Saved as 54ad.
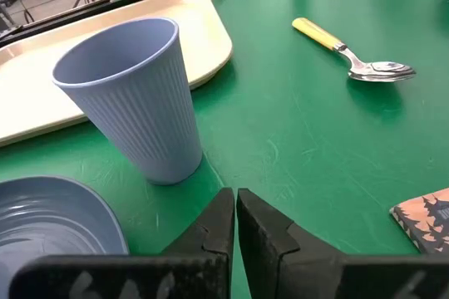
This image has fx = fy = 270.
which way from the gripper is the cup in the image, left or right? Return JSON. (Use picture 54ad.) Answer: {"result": "left"}
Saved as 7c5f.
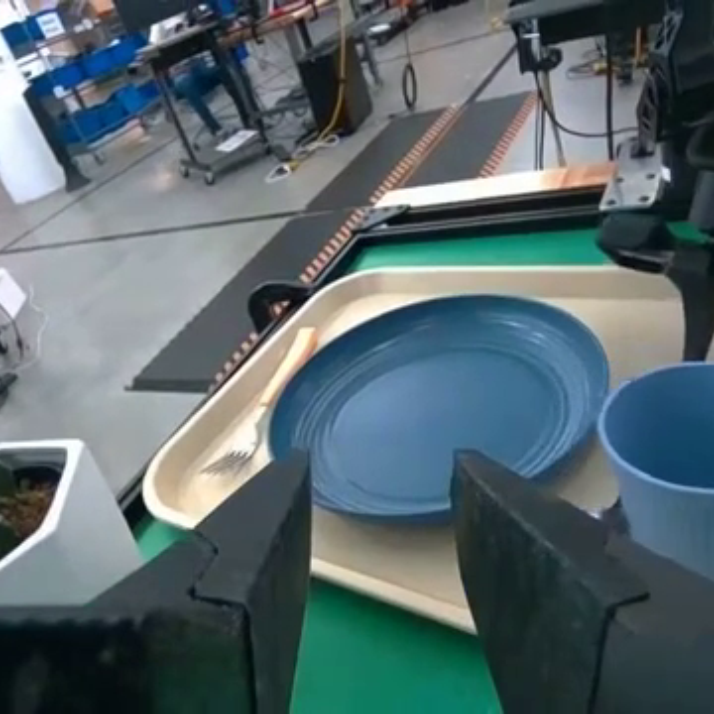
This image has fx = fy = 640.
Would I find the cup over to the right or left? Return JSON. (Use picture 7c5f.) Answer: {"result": "right"}
